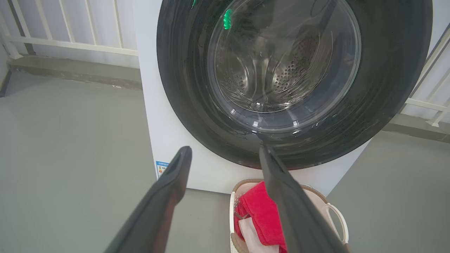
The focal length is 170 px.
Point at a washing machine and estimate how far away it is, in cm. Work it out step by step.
Pixel: (286, 74)
Edge pixels: (144, 97), (406, 97)
Span in the image = 406 − 144 = 262 px
Physical span ≈ 56.9 cm
Depth = focal length × physical span / span in the image = 170 × 56.9 / 262 = 36.9 cm
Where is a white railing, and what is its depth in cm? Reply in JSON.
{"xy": [71, 44], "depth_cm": 115.9}
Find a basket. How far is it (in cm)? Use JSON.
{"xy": [317, 198], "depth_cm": 51.6}
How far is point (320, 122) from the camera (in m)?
0.403
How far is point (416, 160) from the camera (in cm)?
92.8
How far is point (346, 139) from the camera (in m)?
0.397
